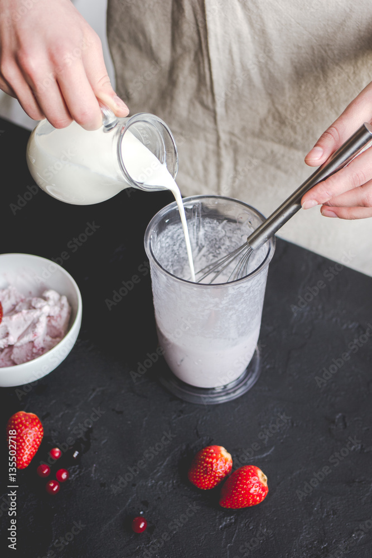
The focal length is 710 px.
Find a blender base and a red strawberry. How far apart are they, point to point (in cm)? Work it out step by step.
Blender base: pixel (215, 391), depth ≈ 67.8 cm
Red strawberry: pixel (24, 436), depth ≈ 62.2 cm
Difference in the image plane ≈ 17.3 cm
Depth difference = 67.8 - 62.2 = 5.6 cm
Straight-line distance = sqrt(difference in the image plane^2 + depth difference^2) = sqrt(17.3^2 + 5.6^2) = 18.2 cm
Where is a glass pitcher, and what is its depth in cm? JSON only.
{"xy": [101, 157], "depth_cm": 57.0}
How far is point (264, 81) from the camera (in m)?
0.765
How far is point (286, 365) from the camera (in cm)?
69.2
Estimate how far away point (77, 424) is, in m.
0.649
